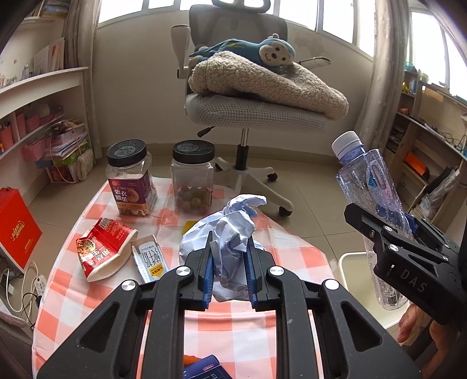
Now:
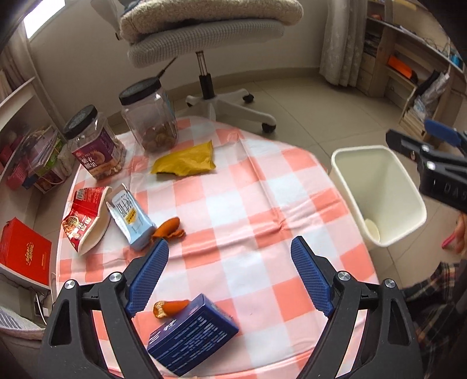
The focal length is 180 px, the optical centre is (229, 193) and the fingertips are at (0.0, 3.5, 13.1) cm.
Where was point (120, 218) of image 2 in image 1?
[143, 267]
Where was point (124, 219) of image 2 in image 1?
[147, 270]
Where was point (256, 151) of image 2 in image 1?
[280, 243]
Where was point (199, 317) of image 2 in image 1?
[212, 374]
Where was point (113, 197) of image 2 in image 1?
[141, 244]
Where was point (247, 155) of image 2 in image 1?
[272, 245]
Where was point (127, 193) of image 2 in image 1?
[156, 247]
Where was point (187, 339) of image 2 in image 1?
out of view
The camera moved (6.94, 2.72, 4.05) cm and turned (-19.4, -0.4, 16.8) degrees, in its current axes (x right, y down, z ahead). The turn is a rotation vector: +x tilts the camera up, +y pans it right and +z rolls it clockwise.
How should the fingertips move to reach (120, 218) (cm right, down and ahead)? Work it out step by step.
Same point in image 1: (143, 267)
Lens distortion: too large to triangulate
Estimated depth ≈ 26.8 cm
Right of the camera ≈ -19.0 cm
Down from the camera ≈ 4.4 cm
Offset = (right, down, depth) - fingertips = (-19.0, 4.4, 26.8) - (0.0, 3.5, 13.1) = (-19.0, 0.9, 13.7) cm
Would the fingertips close on that exact spot? no
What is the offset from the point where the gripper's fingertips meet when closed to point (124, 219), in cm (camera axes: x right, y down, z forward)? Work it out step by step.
Same point in image 1: (147, 270)
Lens distortion: too large to triangulate
Estimated depth ≈ 26.7 cm
Right of the camera ≈ -18.0 cm
Down from the camera ≈ 4.6 cm
Offset = (right, down, depth) - fingertips = (-18.0, 4.6, 26.7) - (0.0, 3.5, 13.1) = (-18.0, 1.1, 13.6) cm
Would the fingertips close on that exact spot? no
